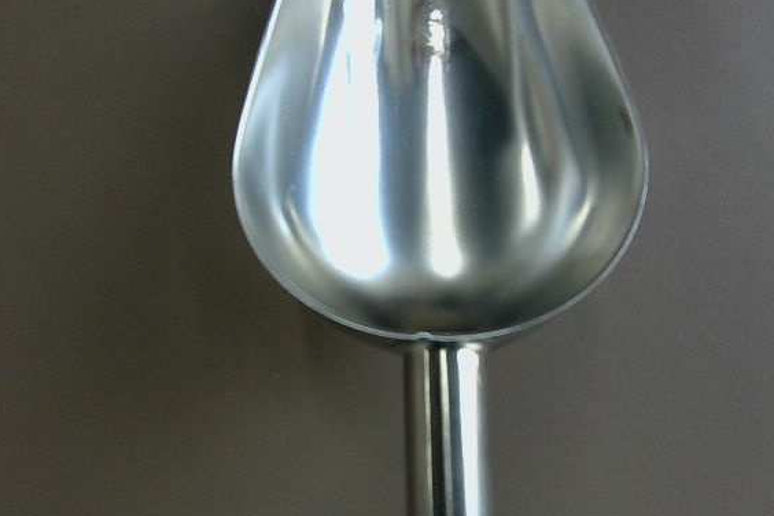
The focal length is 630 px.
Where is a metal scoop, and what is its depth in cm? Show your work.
Pixel: (439, 153)
Endpoints: (261, 259), (616, 259)
Apparent size = 616 − 261 = 355 px
Real size ≈ 8.3 cm
Distance from the camera = focal length × real size ÷ apparent size = 630 × 8.3 ÷ 355 = 14.7 cm
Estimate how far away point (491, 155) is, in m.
0.154
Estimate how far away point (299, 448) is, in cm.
21.8
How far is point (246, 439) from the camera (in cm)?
21.9
